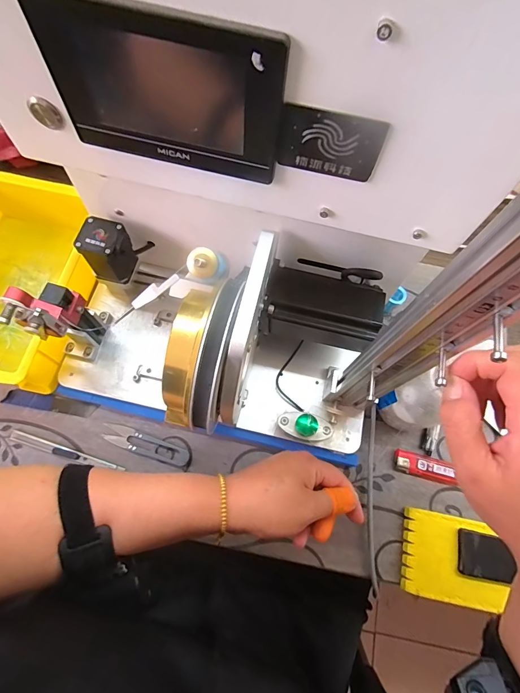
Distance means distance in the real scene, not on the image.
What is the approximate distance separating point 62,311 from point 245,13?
271 mm

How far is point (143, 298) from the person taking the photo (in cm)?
27.7

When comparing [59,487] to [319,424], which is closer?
[59,487]

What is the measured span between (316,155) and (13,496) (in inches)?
12.50

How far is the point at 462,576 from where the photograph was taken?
0.36 metres

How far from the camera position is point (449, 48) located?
16.2 centimetres

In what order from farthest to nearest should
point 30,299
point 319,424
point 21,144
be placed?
point 319,424
point 30,299
point 21,144

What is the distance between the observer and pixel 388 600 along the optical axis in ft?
3.05

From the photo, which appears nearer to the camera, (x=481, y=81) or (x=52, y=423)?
(x=481, y=81)

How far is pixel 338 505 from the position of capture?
1.045ft

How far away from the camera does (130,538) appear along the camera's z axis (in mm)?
270

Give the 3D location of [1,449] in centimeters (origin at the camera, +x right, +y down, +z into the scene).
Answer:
(-29.2, 11.6, 39.8)

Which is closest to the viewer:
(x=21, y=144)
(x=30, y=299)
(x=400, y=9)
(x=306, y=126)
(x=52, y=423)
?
(x=400, y=9)

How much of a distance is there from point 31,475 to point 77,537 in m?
0.06

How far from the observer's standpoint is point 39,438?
403 millimetres

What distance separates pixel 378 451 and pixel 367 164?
1.026 ft

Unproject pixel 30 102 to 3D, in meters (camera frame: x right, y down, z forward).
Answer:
(-0.151, -0.162, 0.232)

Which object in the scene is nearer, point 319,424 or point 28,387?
point 319,424

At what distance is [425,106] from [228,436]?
33.1 centimetres

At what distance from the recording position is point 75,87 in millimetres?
213

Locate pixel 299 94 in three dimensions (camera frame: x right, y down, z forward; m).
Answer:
(0.022, -0.137, 0.190)

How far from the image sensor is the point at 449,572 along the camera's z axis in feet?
1.19

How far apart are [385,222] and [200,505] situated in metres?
0.26
